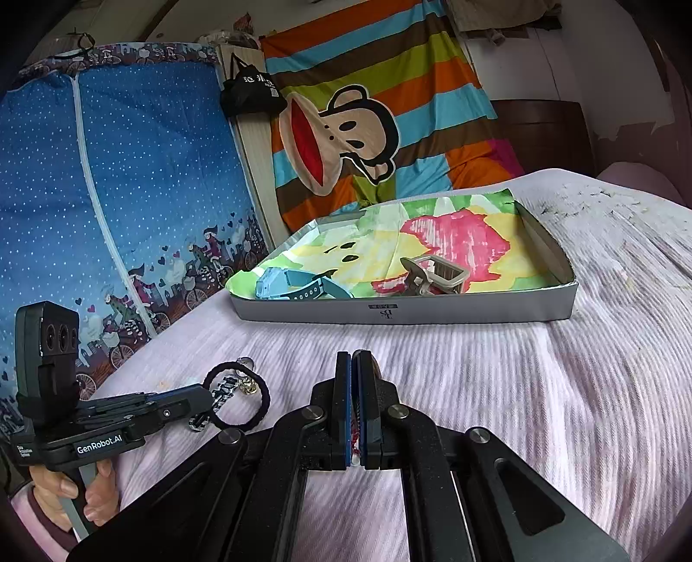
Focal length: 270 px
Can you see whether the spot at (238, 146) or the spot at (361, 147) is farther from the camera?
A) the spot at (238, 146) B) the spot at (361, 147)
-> B
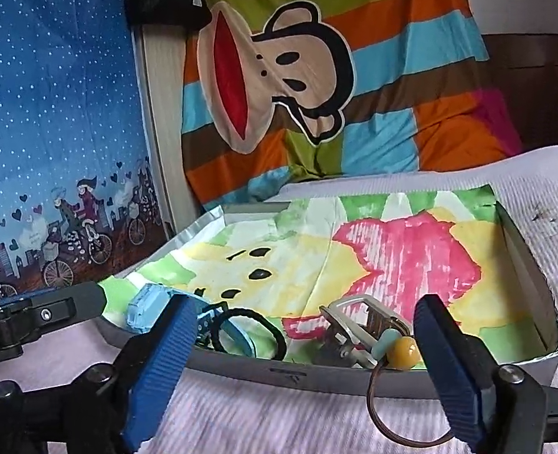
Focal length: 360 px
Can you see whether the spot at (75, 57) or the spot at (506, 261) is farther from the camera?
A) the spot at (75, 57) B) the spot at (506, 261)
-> A
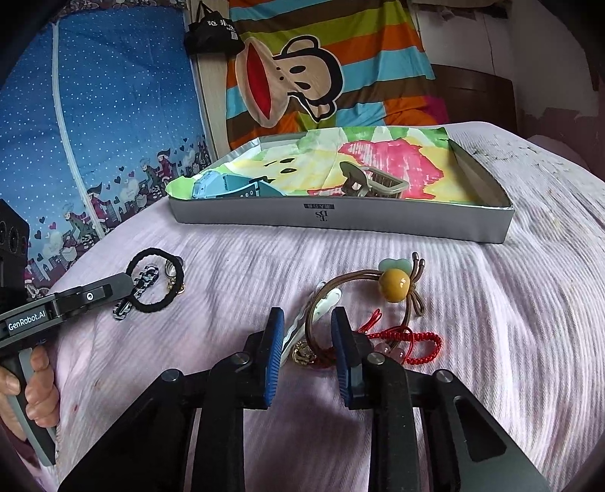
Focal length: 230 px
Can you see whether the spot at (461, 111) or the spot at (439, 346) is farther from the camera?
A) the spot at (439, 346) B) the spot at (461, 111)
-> B
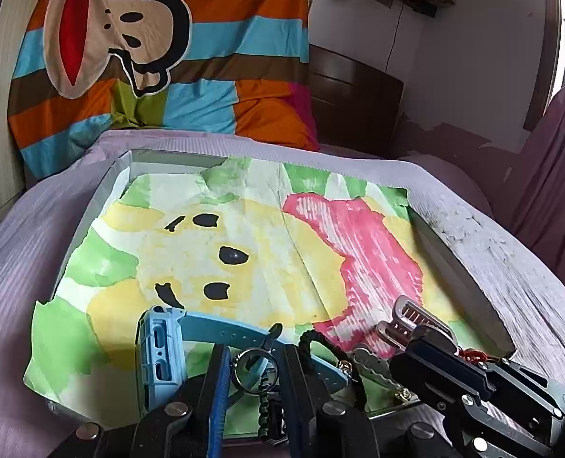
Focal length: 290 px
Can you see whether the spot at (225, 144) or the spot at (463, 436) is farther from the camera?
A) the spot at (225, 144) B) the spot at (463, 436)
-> A
